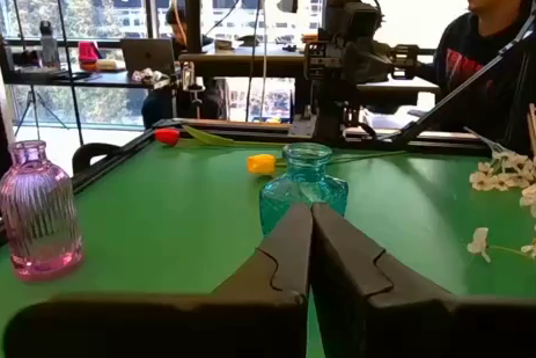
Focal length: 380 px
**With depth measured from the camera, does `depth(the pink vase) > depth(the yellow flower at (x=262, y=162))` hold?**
no

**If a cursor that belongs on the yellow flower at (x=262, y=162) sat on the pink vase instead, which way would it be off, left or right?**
left

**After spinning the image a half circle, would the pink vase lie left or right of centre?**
right

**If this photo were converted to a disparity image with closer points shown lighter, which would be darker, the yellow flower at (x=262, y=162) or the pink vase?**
the yellow flower

